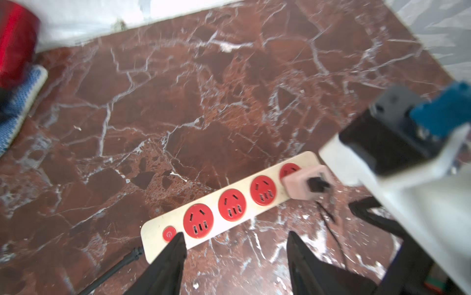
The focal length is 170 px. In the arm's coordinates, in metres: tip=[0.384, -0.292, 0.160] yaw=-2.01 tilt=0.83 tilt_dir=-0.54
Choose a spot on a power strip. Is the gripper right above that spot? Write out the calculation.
Power strip: pixel (159, 229)
Spot straight below the gripper: (223, 225)
Error right in the picture ≈ -0.077 m
Error up in the picture ≈ -0.004 m
Picture right, in the arm's axes = (cos(yaw), sin(yaw)) = (cos(-2.01), sin(-2.01)) = (-0.425, -0.905)
Picture up, in the arm's axes = (-sin(yaw), cos(yaw)) = (0.905, -0.425)
Move = error right · picture right + error up · picture up = -0.077 · (-0.425, -0.905) + (-0.004) · (0.905, -0.425) = (0.029, 0.071) m
Goal = tip + move = (0.384, -0.292) + (0.029, 0.071) = (0.413, -0.221) m
Length of the move = √(0.029² + 0.071²) = 0.077 m
Lined up (within 0.02 m)? 0.077 ≥ 0.02, so no
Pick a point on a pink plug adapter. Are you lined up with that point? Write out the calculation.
Pink plug adapter: pixel (295, 181)
Spot straight below the gripper: (223, 225)
Error right in the picture ≈ 0.077 m
Error up in the picture ≈ 0.044 m
Picture right, in the arm's axes = (cos(yaw), sin(yaw)) = (cos(-2.01), sin(-2.01)) = (-0.425, -0.905)
Picture up, in the arm's axes = (-sin(yaw), cos(yaw)) = (0.905, -0.425)
Move = error right · picture right + error up · picture up = 0.077 · (-0.425, -0.905) + 0.044 · (0.905, -0.425) = (0.007, -0.088) m
Goal = tip + move = (0.384, -0.292) + (0.007, -0.088) = (0.391, -0.380) m
Length of the move = √(0.007² + (-0.088)²) = 0.088 m
Lined up (within 0.02 m)? 0.088 ≥ 0.02, so no
